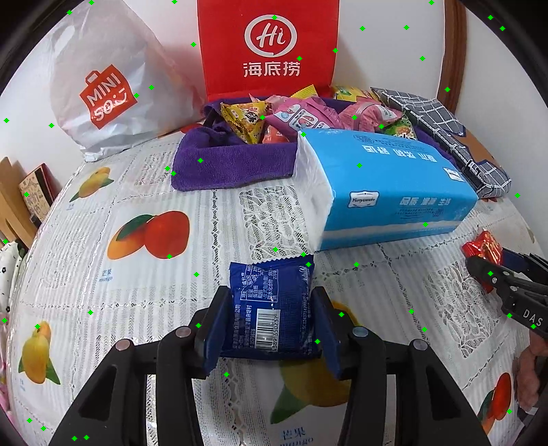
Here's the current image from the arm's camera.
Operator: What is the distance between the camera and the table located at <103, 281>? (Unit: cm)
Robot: Somewhere near 12.7 cm.
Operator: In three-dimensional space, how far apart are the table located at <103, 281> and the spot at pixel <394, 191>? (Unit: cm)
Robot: That's roughly 21.8 cm.
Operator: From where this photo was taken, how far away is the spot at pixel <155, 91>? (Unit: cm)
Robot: Depth: 22.5 cm.
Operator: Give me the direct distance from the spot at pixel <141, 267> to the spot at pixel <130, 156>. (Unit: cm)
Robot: About 22.5 cm.
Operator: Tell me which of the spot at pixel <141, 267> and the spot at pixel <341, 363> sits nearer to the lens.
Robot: It looks like the spot at pixel <341, 363> is nearer.
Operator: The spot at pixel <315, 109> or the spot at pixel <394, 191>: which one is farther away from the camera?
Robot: The spot at pixel <315, 109> is more distant.
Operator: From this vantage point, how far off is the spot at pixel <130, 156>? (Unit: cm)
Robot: Roughly 25.5 cm.
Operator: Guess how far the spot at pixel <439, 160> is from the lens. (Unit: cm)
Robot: The camera is 13.3 cm from the spot at pixel <439, 160>.
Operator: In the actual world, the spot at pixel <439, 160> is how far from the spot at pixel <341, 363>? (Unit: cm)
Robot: 18.3 cm
